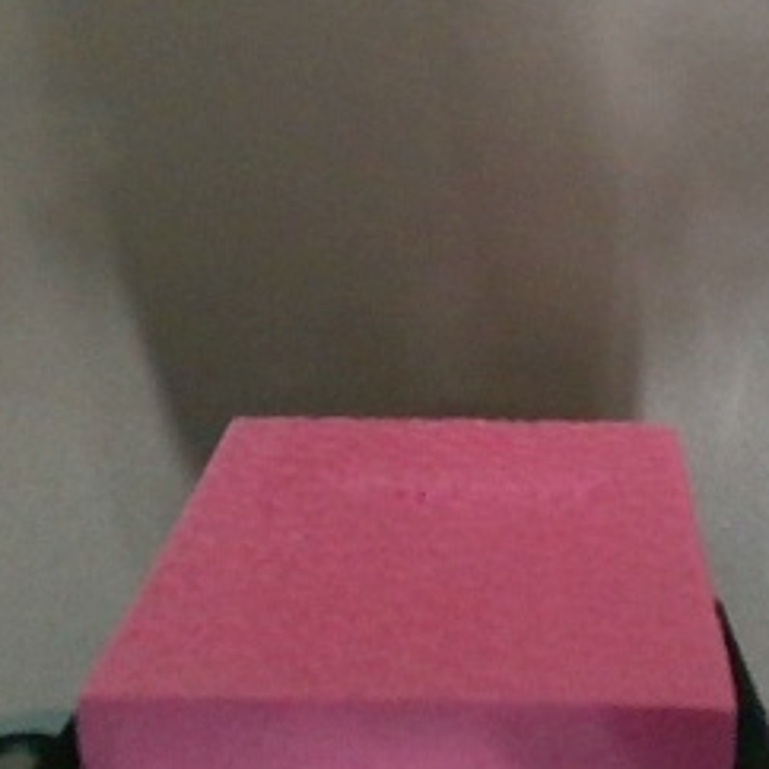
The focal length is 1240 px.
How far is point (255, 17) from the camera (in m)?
0.169
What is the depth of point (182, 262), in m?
0.185
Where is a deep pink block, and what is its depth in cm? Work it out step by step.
Location: (408, 713)
Opposite edges: (84, 697), (732, 697)
Apparent size = 732 - 84 = 648 px
Actual size: about 5.5 cm
Depth = focal length * actual size / apparent size = 1240 * 5.5 / 648 = 10.5 cm
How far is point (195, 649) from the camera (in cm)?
10.8
